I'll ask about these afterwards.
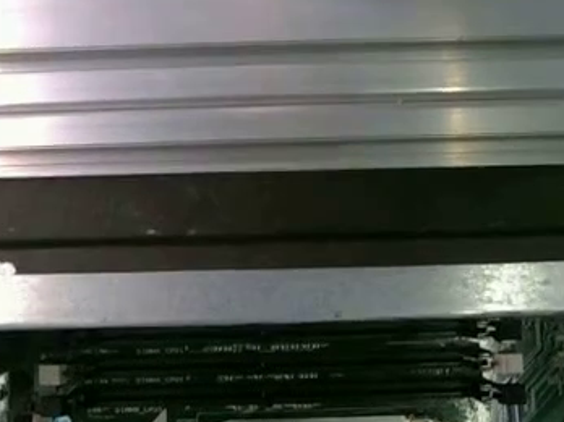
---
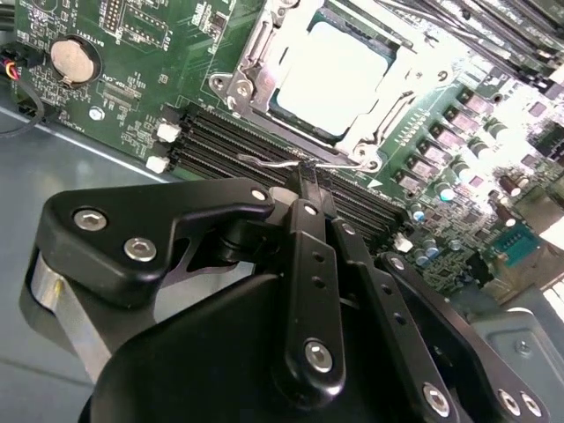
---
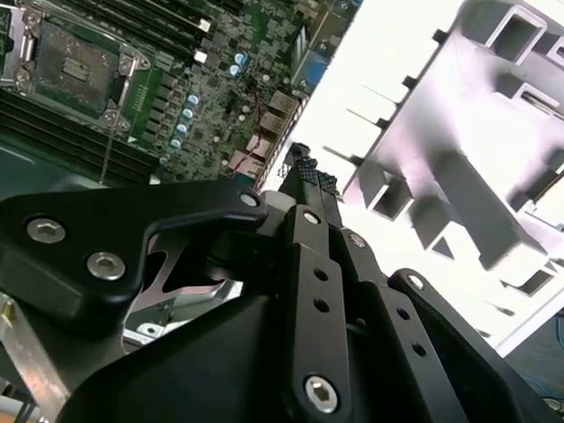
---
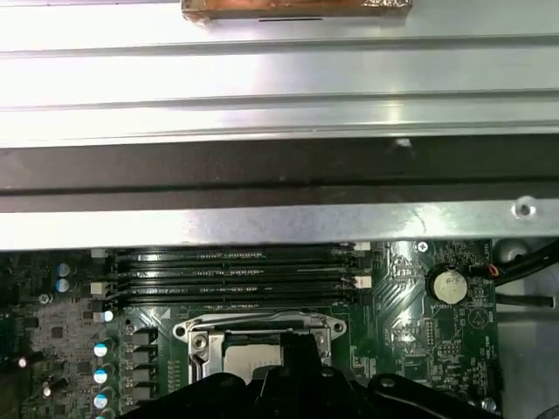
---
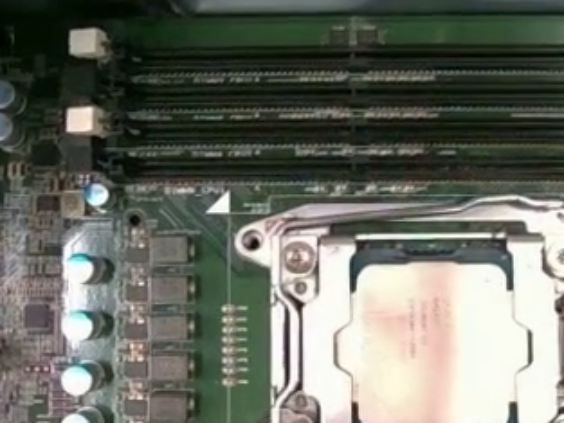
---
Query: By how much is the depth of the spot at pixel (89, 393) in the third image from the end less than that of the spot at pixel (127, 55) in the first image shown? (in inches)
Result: 7.9 inches
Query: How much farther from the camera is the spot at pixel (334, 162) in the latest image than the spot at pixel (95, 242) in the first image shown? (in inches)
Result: 4.5 inches
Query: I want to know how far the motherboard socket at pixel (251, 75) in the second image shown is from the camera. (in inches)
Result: 6.6 inches
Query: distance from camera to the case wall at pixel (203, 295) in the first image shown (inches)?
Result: 3.0 inches
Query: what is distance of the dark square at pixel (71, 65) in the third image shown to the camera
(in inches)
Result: 12.6 inches
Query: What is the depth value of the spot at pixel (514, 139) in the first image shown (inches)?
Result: 10.6 inches
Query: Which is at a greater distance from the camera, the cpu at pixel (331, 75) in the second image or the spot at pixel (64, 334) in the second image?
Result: the cpu at pixel (331, 75) in the second image
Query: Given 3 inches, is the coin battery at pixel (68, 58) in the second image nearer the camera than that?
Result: no
